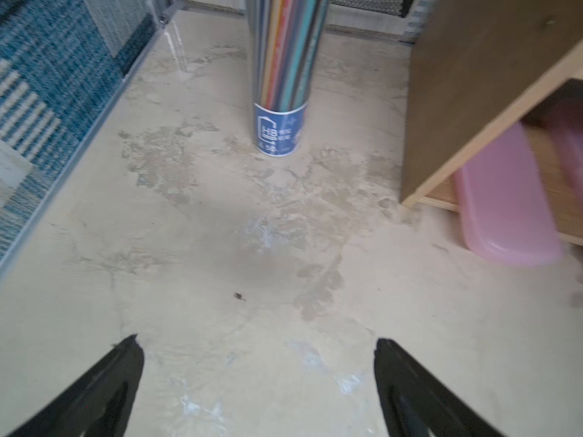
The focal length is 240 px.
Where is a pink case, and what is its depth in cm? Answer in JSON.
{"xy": [510, 234], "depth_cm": 22.6}
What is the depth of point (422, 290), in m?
0.247
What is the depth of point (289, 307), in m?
0.243
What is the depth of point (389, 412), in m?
0.088
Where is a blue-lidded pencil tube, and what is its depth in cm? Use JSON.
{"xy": [287, 23], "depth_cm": 17.6}
